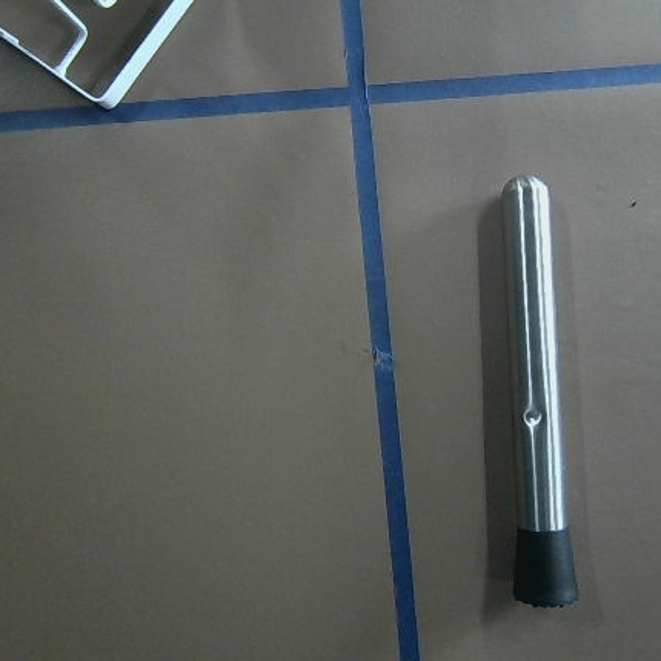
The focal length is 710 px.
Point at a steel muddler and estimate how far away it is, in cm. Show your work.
Location: (538, 401)
Opposite edges: (533, 177), (546, 606)
Span in the image = sqrt((546 - 533)**2 + (606 - 177)**2) = 429 px
Actual span ~ 20.6 cm
Distance = focal length * actual span / span in the image = 710 * 20.6 / 429 = 34.1 cm
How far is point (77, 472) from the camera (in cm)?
35.0
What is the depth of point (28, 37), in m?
0.35
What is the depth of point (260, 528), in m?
0.36
